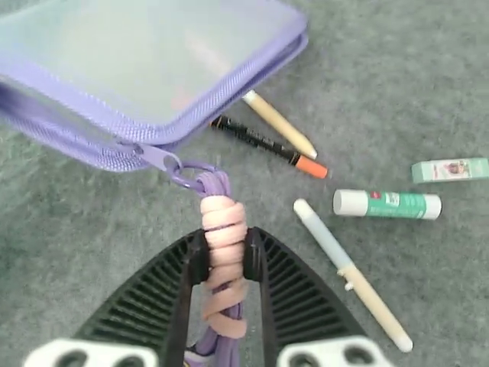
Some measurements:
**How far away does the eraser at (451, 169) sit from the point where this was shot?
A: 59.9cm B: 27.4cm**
B: 27.4cm

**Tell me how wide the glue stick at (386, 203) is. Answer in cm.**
1.9cm

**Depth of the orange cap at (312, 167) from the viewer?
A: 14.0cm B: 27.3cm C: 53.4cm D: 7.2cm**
B: 27.3cm

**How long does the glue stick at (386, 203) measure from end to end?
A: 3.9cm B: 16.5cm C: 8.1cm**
C: 8.1cm

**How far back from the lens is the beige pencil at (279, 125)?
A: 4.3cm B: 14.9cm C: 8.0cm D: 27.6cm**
D: 27.6cm

